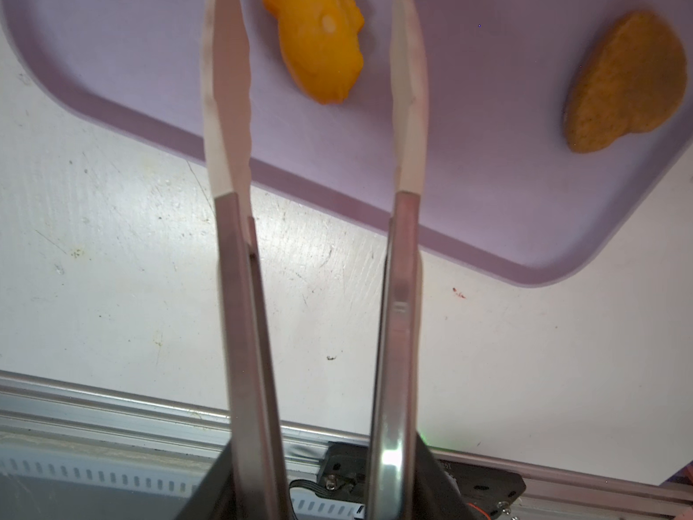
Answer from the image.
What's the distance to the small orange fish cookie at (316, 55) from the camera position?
Approximately 123mm.
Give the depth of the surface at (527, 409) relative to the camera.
Approximately 268mm.
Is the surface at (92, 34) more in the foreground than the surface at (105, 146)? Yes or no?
Yes
